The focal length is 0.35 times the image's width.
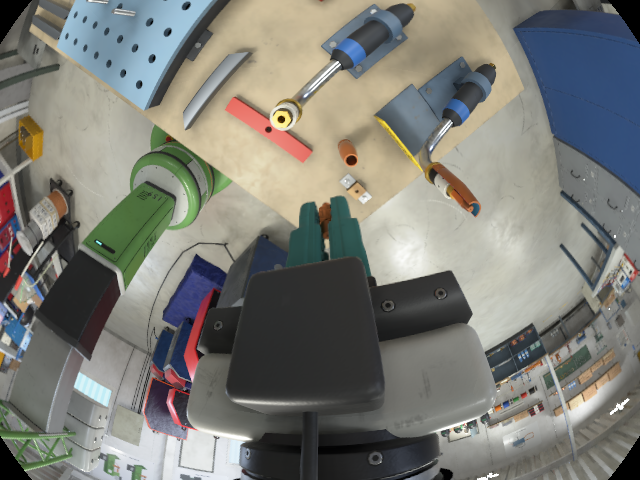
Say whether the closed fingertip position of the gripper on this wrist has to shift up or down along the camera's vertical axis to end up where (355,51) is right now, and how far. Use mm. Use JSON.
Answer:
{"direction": "up", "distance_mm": 205}

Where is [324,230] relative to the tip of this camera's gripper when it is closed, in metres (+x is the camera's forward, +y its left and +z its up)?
(-0.019, 0.002, -0.011)

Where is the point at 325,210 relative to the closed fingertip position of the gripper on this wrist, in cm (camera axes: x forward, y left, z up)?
(-0.6, 0.1, 0.3)

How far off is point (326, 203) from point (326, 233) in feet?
0.113

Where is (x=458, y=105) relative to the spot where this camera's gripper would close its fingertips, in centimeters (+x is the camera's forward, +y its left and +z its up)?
(7.9, -19.0, 17.2)

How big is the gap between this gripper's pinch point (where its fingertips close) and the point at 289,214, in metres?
0.314

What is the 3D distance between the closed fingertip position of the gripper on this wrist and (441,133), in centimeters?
22.9

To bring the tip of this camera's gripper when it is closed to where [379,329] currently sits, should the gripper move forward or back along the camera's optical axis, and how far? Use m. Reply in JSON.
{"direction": "back", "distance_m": 0.097}

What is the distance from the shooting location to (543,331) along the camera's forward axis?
4096mm

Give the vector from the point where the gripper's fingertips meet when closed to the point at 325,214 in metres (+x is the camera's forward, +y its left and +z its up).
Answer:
(-0.010, 0.001, 0.000)

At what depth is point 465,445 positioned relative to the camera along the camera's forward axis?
3.830 m

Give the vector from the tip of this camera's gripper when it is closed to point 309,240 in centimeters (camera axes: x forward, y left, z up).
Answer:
(-4.0, 1.0, -1.7)

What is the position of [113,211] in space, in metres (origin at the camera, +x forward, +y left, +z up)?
(0.557, 0.727, 0.100)

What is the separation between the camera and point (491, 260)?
1.830 metres

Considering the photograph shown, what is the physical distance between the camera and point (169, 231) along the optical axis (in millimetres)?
1538

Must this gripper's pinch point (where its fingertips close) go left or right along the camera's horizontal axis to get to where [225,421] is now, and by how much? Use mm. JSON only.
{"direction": "left", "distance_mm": 32}

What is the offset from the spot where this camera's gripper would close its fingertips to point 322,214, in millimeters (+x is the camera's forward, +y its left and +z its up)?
(-7, 3, 0)

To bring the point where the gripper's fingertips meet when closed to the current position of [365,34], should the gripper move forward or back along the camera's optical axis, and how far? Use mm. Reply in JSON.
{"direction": "forward", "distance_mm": 33}
